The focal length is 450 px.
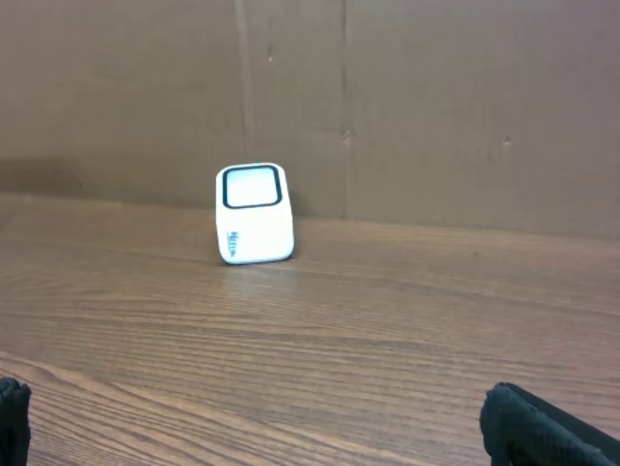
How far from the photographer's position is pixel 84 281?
515 mm

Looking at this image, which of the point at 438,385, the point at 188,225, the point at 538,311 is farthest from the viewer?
the point at 188,225

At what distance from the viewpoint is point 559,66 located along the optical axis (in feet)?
1.67

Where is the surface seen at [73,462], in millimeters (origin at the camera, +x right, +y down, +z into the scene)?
(-161, 157, 291)

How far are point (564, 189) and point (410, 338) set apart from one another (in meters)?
0.30

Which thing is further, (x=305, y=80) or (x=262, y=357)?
(x=305, y=80)

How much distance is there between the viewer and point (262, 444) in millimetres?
306

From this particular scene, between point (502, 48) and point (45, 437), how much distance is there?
1.883ft

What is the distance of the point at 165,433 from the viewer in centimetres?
31.4

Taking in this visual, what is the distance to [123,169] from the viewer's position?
2.475 feet

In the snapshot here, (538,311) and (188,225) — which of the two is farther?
(188,225)

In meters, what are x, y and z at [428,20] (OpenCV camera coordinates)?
(0.133, -0.241, 0.526)

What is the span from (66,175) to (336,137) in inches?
20.87

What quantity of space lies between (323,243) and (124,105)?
0.40m

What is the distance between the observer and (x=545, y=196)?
0.57m

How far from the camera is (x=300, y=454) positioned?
11.76 inches

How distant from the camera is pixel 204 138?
676mm

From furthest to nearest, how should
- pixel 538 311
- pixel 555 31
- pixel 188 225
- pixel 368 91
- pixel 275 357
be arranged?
pixel 188 225
pixel 368 91
pixel 555 31
pixel 538 311
pixel 275 357

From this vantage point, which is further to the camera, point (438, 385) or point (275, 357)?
point (275, 357)

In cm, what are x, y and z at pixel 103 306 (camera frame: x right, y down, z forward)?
(-22.0, 7.8, 46.3)

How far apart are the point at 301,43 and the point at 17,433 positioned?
567 mm

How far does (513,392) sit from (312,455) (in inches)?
9.51

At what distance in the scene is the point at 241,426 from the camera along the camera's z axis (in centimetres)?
31.9
